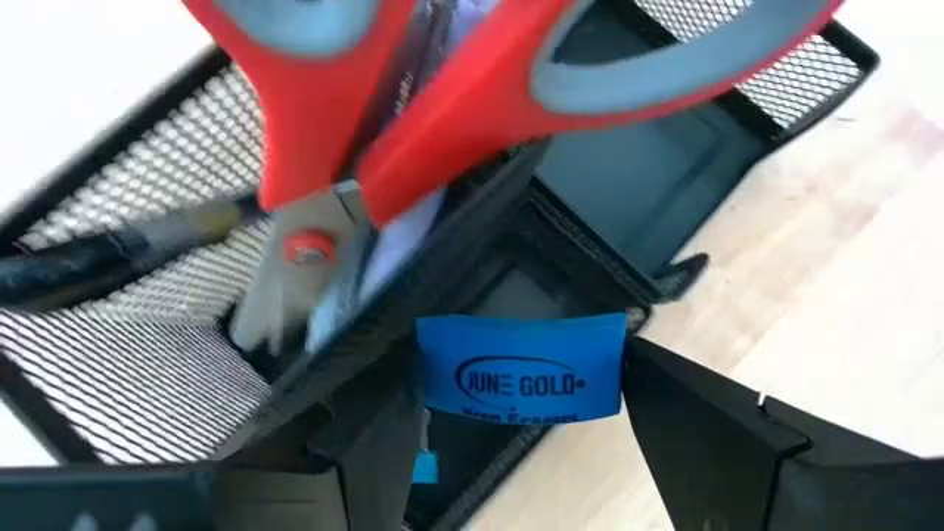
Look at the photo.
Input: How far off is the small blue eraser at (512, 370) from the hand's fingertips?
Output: 1.3 centimeters.
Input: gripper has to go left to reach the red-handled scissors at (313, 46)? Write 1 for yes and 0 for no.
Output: 1
